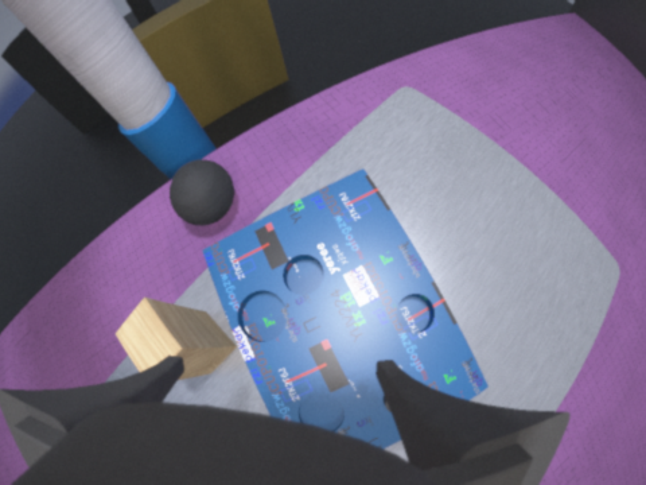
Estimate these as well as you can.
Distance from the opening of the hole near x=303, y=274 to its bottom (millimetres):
15
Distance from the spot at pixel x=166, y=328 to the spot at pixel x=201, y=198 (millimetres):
105
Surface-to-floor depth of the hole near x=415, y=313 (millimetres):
15
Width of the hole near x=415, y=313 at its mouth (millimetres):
29
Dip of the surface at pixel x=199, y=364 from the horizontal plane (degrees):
90
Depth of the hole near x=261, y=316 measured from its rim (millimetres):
12
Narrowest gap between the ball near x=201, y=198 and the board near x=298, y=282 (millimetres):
17
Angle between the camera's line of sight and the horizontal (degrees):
71
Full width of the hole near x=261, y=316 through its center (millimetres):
38
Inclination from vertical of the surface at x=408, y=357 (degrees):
90
